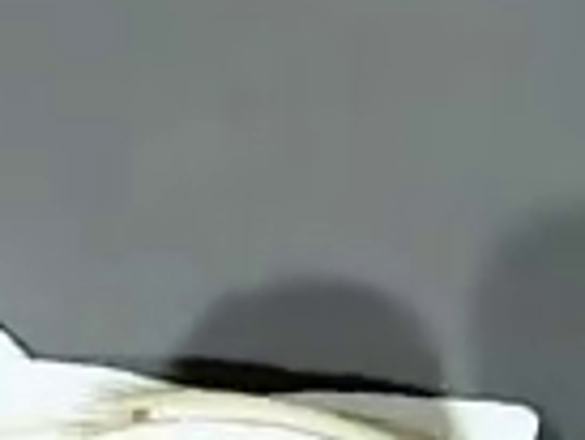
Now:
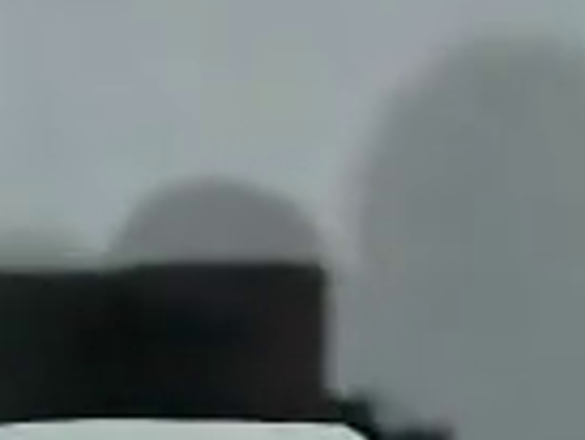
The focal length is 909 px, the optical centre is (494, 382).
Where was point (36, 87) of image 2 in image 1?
out of view
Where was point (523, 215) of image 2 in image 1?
out of view
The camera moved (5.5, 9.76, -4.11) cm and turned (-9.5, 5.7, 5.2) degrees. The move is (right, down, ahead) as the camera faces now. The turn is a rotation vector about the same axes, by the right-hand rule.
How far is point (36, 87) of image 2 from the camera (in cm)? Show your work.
In image 1: out of view, so can't triangulate
Depth ≈ 26.6 cm
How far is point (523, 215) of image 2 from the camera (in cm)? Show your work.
In image 1: out of view, so can't triangulate
Depth ≈ 30.2 cm
